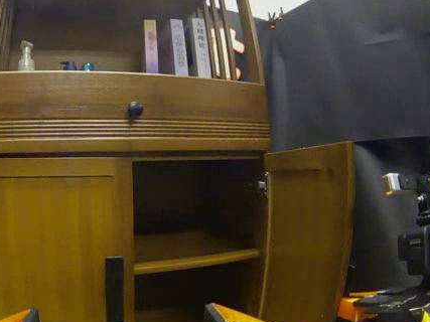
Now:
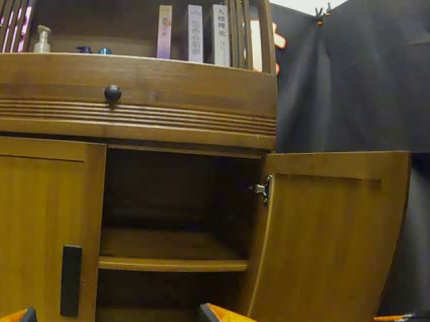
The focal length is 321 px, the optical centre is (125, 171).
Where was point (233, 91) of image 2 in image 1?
[233, 101]
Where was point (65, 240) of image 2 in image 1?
[103, 253]
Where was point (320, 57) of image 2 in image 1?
[275, 60]
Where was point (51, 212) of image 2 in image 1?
[85, 228]
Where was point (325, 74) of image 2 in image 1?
[281, 76]
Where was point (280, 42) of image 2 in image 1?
[239, 48]
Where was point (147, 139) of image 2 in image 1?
[167, 150]
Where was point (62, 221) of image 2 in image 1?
[96, 236]
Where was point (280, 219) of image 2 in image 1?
[286, 210]
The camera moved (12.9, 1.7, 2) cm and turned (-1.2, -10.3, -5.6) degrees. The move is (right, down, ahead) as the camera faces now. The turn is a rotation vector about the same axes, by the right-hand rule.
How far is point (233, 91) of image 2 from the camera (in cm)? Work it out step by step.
Match in image 1: (233, 101)
Lens distortion: too large to triangulate
Depth ≈ 47.4 cm
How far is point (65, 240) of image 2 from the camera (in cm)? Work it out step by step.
Match in image 1: (103, 253)
Lens distortion: too large to triangulate
Depth ≈ 47.7 cm
